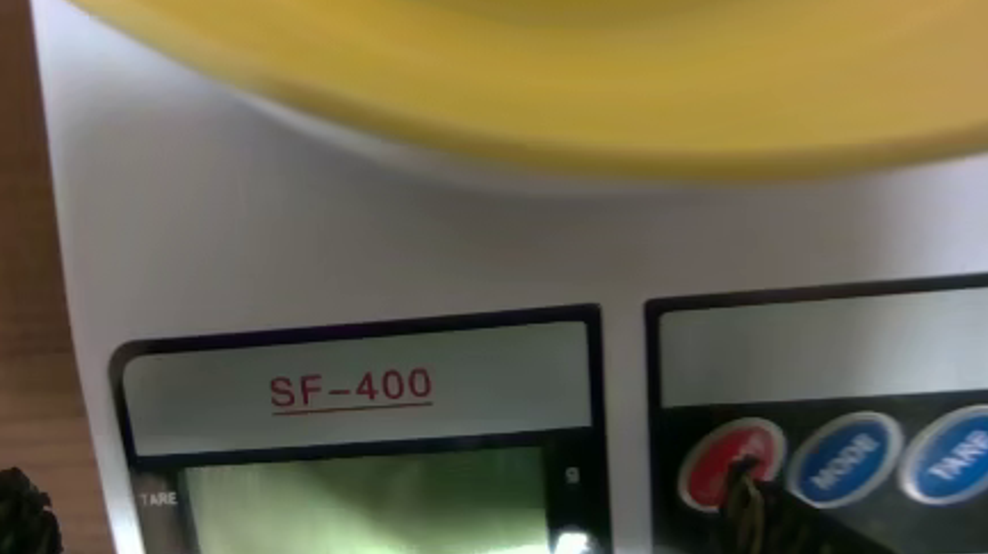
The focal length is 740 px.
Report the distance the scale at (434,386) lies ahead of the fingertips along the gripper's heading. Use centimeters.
about 1.3 centimeters

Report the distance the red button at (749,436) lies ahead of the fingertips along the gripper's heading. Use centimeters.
about 0.8 centimeters

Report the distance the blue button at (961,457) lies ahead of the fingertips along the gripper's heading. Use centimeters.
about 0.5 centimeters

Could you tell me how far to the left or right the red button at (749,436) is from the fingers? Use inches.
1.9 inches right

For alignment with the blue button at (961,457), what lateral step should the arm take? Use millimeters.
77 millimeters right

